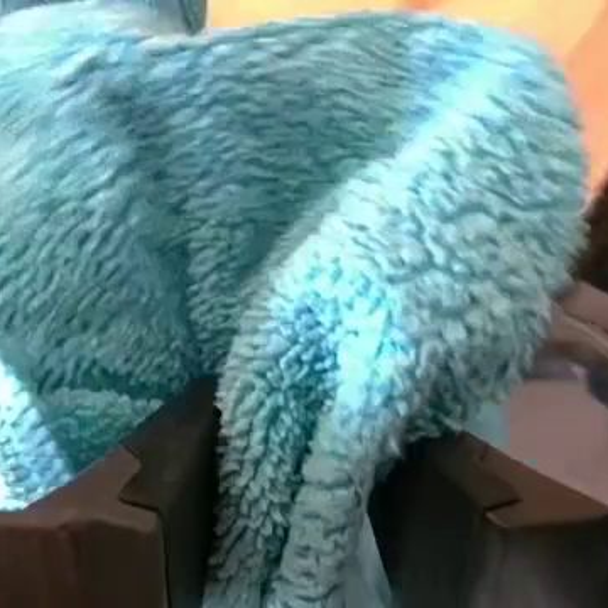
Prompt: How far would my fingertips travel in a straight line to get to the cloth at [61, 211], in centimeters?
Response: 5.7 cm from the fingertips.

